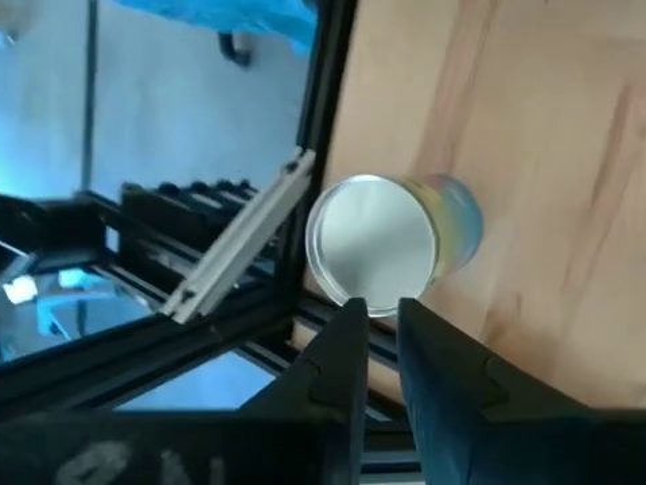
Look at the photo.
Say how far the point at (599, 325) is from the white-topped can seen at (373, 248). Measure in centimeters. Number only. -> 14.7
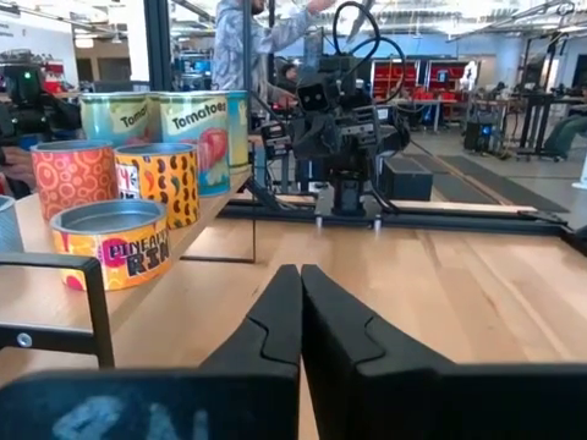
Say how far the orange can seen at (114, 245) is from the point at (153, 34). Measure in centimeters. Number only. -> 60.2
